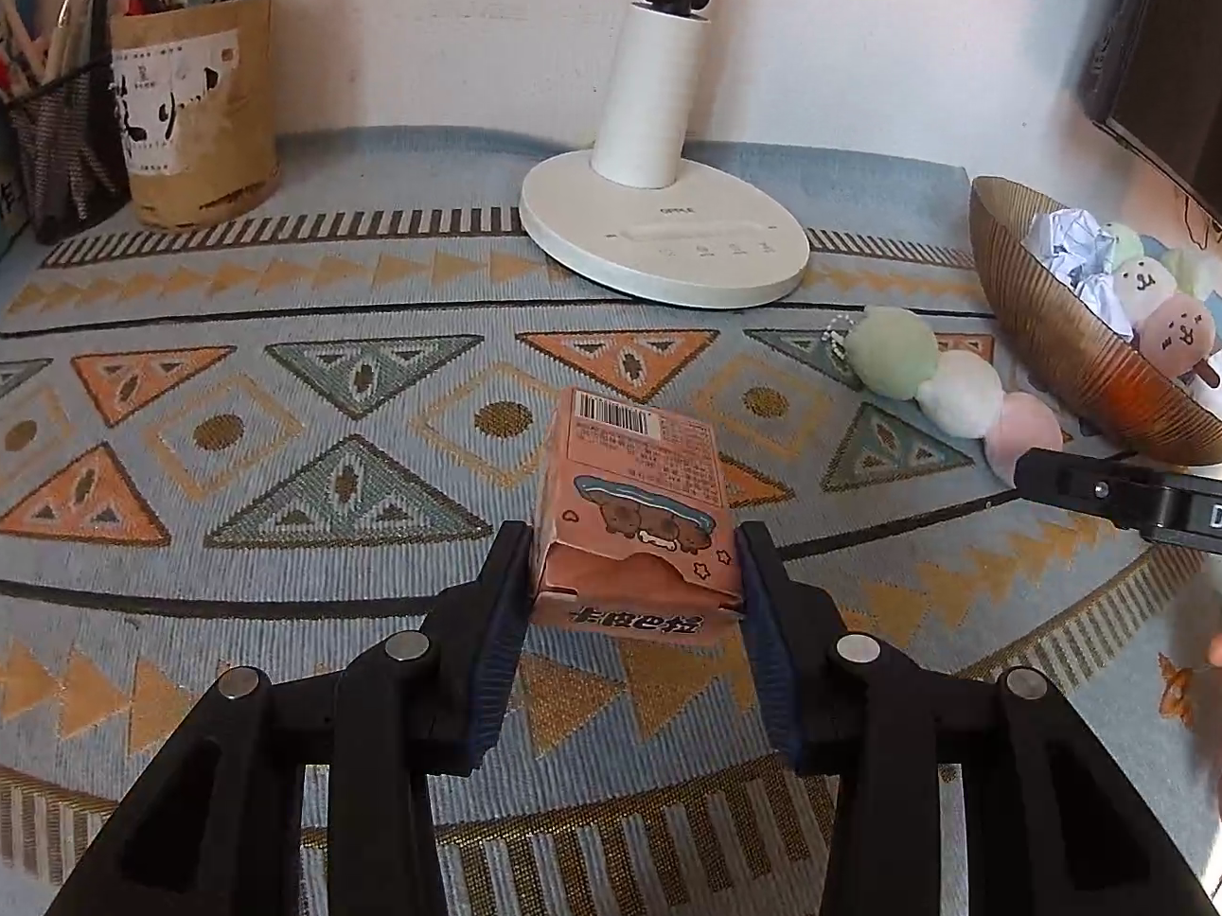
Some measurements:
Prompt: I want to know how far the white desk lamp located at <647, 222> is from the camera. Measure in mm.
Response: 276 mm

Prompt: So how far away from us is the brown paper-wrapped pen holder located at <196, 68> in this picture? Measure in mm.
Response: 183 mm

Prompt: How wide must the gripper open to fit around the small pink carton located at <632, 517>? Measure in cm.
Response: 3.9 cm

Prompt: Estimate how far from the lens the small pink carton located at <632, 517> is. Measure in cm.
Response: 10.8 cm

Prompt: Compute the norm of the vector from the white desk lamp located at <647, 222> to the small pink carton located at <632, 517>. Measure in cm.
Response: 19.8 cm

